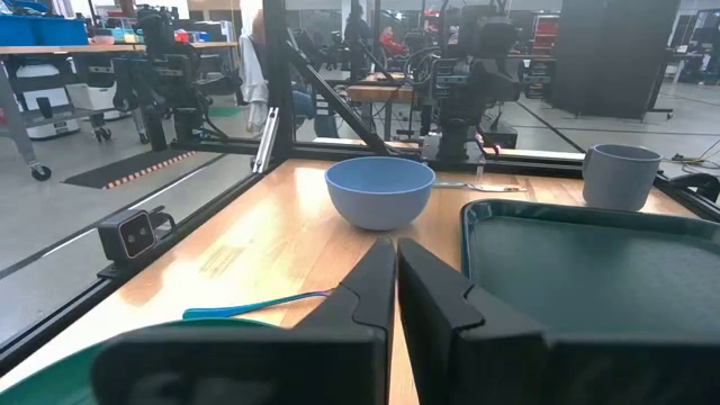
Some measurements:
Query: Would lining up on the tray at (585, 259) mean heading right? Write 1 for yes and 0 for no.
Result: 1
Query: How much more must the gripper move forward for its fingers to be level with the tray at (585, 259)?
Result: About 27.8 centimeters
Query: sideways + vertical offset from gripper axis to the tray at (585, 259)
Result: Right: 25.6 centimeters, then down: 15.7 centimeters
